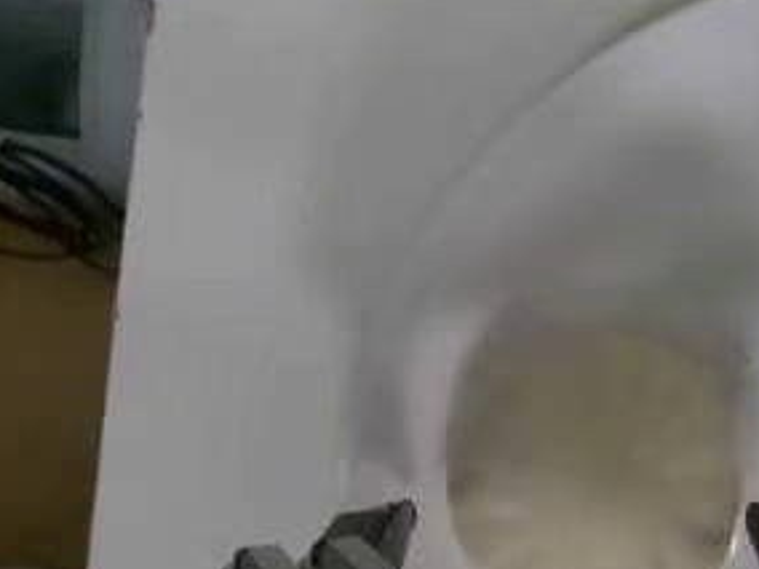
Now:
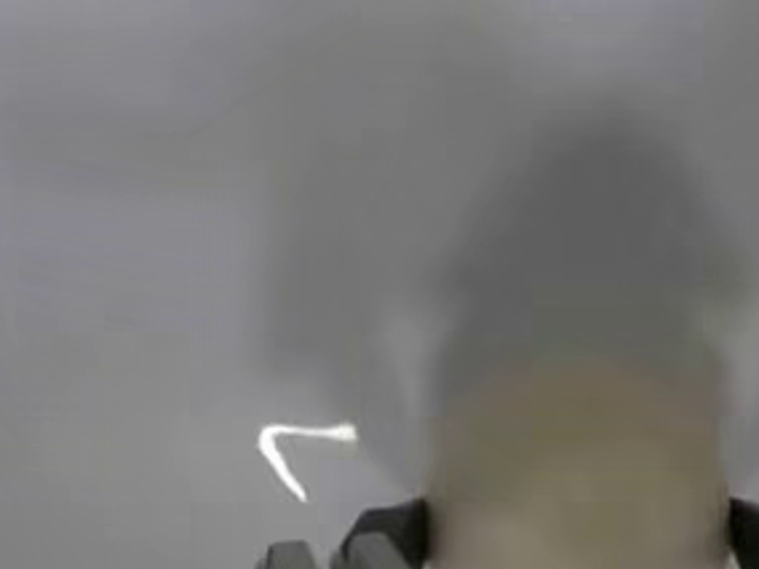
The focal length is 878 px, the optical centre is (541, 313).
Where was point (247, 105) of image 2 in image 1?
[657, 421]
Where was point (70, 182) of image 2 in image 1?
[500, 476]
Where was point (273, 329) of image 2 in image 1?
out of view
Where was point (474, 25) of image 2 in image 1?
out of view
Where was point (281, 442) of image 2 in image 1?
out of view
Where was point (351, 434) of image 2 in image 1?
out of view
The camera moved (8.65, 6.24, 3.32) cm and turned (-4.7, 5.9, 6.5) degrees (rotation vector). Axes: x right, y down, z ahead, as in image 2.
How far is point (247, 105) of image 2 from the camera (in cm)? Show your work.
In image 1: (657, 421)
Lens distortion: small
Without the rotation = (657, 421) rotated by (4.7, -5.9, -6.5) degrees = (573, 339)
Parallax in x = 573 - 247 = 326 px
Pixels from centre = 573 - 541 = 32 px
Depth = (focal length * move right - pixels from centre * move ahead) / parallax = (878 * 8.65 - 32 * 3.32) / 326 = (7594.7 - 106.24) / 326 = 7488.46 / 326 = 23.0 cm
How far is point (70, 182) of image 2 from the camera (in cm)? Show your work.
In image 1: (500, 476)
Lens distortion: small
Without the rotation = (500, 476) rotated by (4.7, -5.9, -6.5) degrees = (425, 412)
Parallax in x = 425 - 70 = 355 px
Pixels from centre = 425 - 541 = -116 px
Depth = (focal length * move right - pixels from centre * move ahead) / parallax = (878 * 8.65 - (-116) * 3.32) / 355 = (7594.7 - (-385.12)) / 355 = 7979.82 / 355 = 22.5 cm
